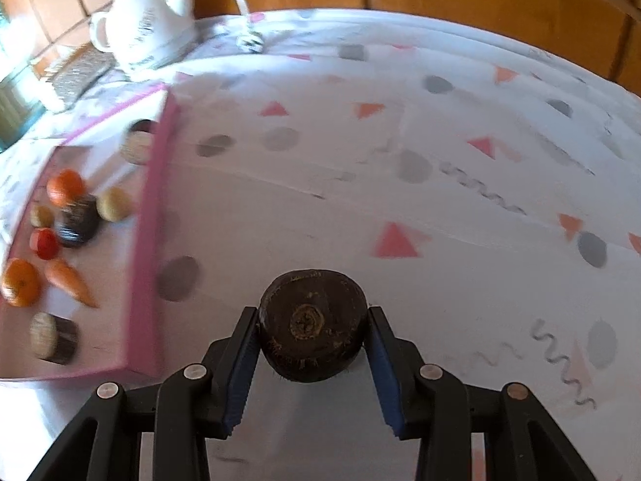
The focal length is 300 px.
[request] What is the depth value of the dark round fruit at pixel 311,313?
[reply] 10.4 centimeters
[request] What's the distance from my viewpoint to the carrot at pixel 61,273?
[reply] 15.8 centimeters
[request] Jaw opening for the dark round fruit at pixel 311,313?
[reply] 3.9 centimeters
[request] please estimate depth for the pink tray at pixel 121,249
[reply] 18.3 centimeters
